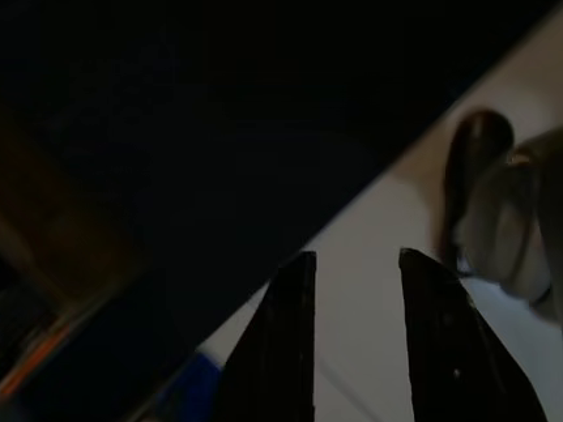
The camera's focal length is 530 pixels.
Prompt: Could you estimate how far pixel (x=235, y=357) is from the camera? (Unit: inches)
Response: About 3.1in

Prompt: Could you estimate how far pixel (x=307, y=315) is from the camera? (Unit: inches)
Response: About 3.4in

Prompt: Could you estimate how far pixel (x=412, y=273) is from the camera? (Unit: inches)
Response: About 3.6in

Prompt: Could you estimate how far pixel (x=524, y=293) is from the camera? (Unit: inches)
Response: About 11.1in

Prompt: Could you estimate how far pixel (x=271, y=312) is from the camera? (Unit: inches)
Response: About 3.4in

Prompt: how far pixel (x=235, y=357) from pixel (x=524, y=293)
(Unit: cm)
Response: About 25.0cm

